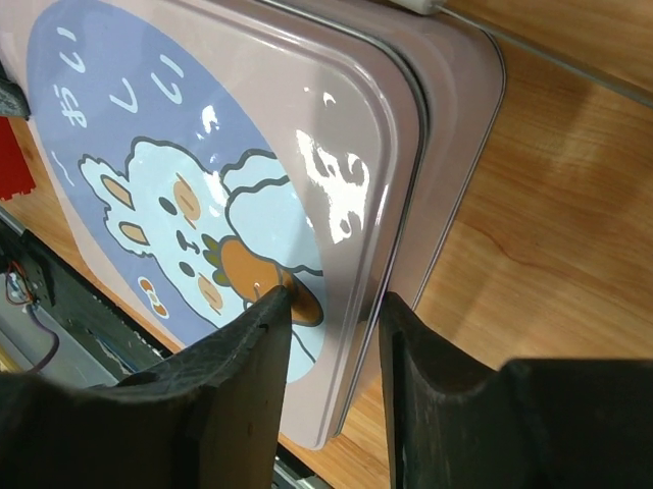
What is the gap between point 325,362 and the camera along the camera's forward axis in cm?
15.2

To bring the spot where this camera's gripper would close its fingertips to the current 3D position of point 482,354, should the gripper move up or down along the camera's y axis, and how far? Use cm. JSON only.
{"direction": "down", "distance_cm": 3.2}

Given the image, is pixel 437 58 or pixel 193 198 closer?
pixel 437 58

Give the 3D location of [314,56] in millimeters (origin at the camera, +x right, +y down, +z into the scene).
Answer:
(-3, -42, 98)

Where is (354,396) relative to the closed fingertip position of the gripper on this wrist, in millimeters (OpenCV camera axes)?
(8, 43, 24)

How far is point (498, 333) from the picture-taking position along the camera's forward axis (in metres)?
0.183

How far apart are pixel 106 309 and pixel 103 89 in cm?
35.1

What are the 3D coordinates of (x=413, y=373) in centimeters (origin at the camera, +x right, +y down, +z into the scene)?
(1.5, 2.2, 7.6)

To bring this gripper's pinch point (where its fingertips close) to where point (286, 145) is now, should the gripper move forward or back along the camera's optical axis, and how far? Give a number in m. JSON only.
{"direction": "back", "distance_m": 0.035}

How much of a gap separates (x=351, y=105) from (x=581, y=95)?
0.080 metres

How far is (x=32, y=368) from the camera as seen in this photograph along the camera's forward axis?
717 mm

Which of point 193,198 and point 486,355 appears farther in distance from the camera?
point 486,355

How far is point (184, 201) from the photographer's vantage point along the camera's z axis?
6.26 inches

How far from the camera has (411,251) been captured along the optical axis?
0.136 m

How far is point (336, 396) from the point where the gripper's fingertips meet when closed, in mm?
39

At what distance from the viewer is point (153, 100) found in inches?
5.53

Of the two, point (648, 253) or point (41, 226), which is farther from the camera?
point (41, 226)

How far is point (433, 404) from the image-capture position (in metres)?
0.043

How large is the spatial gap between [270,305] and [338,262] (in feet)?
0.073

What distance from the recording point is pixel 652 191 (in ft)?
0.417

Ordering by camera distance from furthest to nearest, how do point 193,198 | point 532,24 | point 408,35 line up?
point 193,198, point 532,24, point 408,35

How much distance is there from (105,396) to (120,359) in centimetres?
49.4

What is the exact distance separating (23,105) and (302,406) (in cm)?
17.3

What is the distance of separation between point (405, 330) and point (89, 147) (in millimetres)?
154

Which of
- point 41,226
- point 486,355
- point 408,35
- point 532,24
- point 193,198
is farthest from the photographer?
point 41,226

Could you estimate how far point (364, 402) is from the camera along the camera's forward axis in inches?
10.27

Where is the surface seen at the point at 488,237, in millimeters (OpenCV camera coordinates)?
(63, -3, 167)
